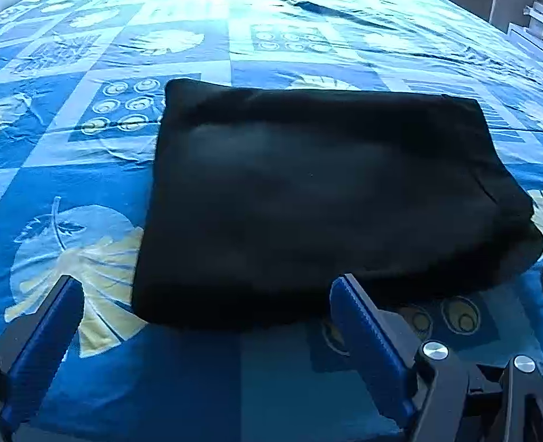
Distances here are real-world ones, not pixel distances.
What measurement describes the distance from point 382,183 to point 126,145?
0.248 metres

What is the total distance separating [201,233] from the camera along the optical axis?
0.194 metres

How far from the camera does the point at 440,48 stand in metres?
0.642

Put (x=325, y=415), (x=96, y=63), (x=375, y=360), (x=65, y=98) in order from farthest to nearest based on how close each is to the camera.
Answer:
(x=96, y=63), (x=65, y=98), (x=325, y=415), (x=375, y=360)

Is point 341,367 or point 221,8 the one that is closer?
point 341,367

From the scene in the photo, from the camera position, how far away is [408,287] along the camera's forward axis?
193mm

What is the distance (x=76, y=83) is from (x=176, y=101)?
0.261 meters

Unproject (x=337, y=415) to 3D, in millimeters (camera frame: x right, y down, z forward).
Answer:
(42, 109, 176)

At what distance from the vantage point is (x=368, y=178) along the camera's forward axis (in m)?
0.242

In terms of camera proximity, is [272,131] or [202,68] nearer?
[272,131]

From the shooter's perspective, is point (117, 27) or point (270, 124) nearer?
point (270, 124)

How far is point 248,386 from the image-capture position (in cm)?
18.4

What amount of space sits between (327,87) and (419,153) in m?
0.219

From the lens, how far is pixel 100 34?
23.21 inches

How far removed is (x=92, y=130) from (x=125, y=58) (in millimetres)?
228

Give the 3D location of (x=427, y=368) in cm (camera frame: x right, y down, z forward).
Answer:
(3.9, 3.6, 7.4)

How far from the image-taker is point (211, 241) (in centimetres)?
19.1

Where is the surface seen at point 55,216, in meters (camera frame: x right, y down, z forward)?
(-0.178, 0.000, 0.253)

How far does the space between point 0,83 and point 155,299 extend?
21.59 inches

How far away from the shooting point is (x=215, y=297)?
0.175 metres

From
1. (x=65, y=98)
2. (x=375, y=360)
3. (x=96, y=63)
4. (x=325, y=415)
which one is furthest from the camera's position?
(x=96, y=63)

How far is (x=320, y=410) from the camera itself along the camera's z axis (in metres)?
0.178

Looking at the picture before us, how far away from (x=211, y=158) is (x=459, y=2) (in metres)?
2.878
